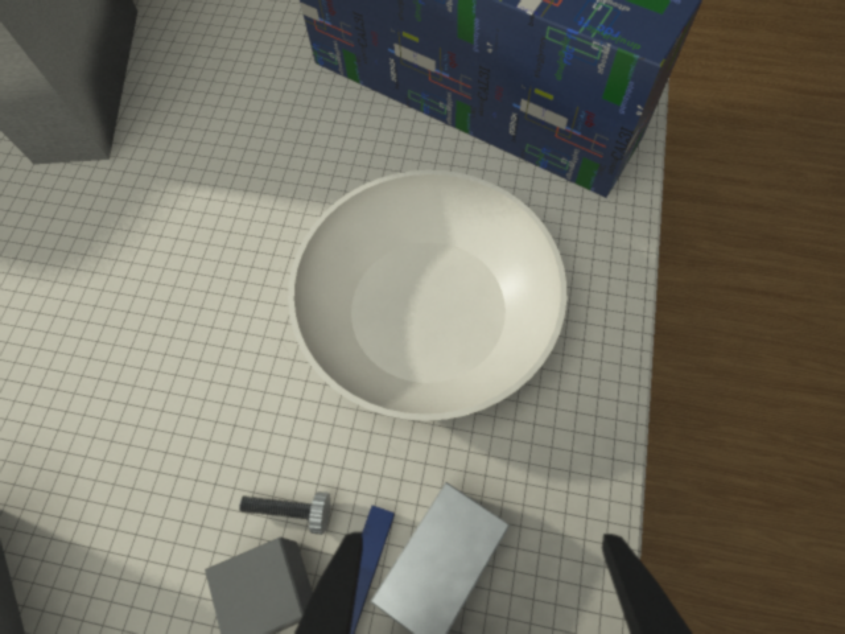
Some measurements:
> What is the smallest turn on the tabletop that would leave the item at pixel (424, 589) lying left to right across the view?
around 56 deg
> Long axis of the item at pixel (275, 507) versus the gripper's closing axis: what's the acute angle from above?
around 6 deg
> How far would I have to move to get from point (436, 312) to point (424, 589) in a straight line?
around 0.14 metres
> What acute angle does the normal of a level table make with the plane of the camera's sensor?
around 66 deg
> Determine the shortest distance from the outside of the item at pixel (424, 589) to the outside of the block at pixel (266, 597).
around 0.03 metres
